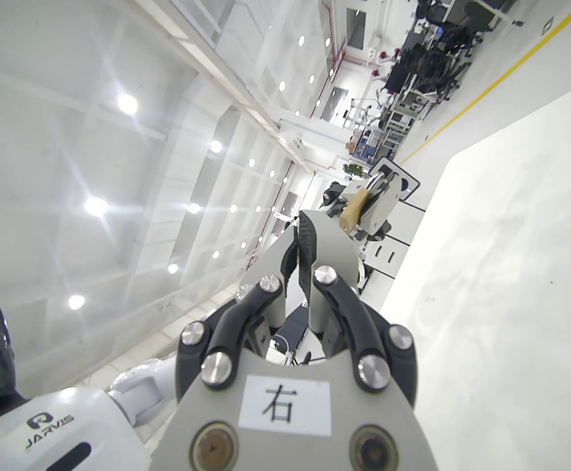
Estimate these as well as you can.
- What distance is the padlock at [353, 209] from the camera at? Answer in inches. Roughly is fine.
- 7 inches
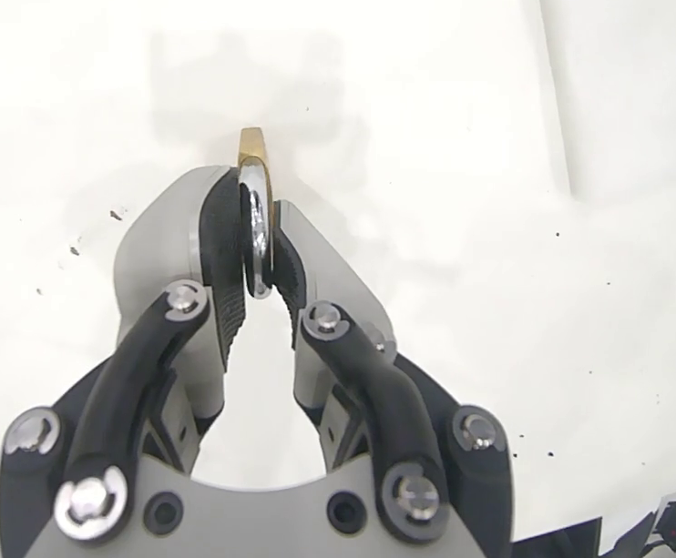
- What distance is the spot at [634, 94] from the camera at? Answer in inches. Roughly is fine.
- 7 inches
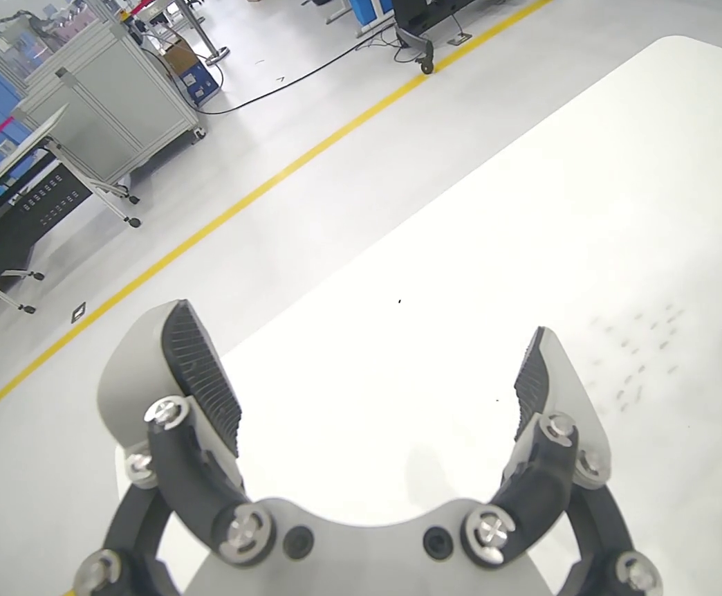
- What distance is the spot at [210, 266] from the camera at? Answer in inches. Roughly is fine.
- 70 inches
